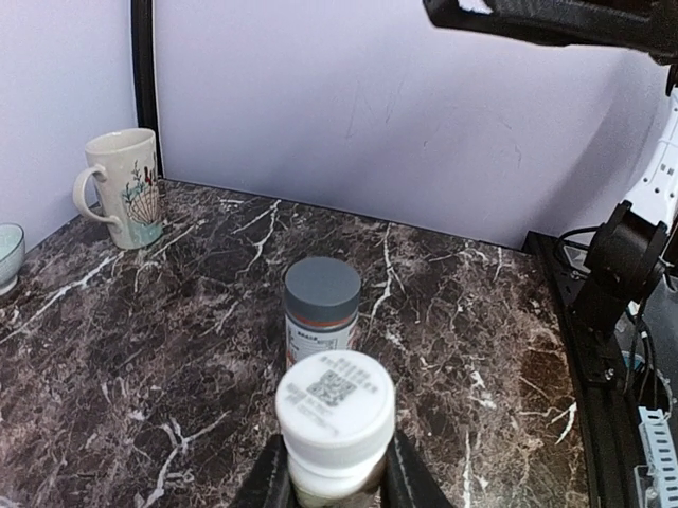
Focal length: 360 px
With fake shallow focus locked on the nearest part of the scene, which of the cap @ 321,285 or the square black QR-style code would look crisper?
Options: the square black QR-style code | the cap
the square black QR-style code
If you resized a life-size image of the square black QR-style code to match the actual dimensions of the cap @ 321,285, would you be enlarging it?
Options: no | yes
yes
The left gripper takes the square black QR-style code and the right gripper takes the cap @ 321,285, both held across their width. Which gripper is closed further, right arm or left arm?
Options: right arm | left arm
left arm
